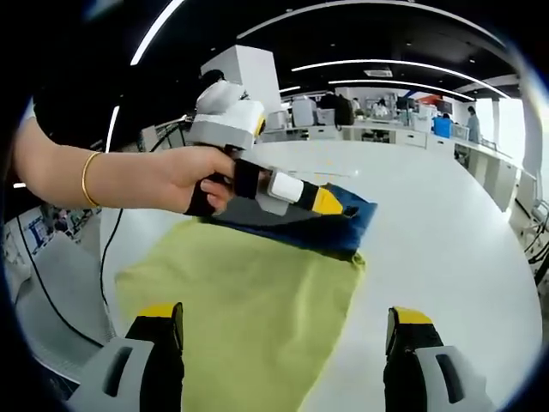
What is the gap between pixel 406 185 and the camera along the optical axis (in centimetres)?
35.3

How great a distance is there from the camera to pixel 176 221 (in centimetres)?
38.0

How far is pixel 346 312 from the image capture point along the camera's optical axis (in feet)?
0.472

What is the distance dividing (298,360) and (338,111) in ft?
8.136

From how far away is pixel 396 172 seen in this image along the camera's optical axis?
1.397 ft

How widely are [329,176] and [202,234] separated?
1.122ft

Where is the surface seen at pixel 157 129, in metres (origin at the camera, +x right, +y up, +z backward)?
(-4.165, 3.104, -4.447)

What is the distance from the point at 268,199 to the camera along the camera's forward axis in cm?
18.0

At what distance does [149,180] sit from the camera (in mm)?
125

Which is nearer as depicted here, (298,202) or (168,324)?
(168,324)

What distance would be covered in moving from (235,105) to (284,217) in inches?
7.88

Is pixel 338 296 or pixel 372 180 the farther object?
pixel 372 180

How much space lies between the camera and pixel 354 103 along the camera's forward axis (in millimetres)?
4352

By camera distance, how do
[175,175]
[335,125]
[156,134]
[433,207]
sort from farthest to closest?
[156,134] > [335,125] > [433,207] > [175,175]

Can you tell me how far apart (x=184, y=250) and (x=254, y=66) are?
343.5 cm

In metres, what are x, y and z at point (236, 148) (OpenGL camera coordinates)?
(-0.043, 0.070, -0.158)

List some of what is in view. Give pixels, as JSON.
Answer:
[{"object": "white table", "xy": [446, 232]}, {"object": "cable", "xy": [102, 263]}]

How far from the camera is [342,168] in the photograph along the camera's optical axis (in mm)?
500
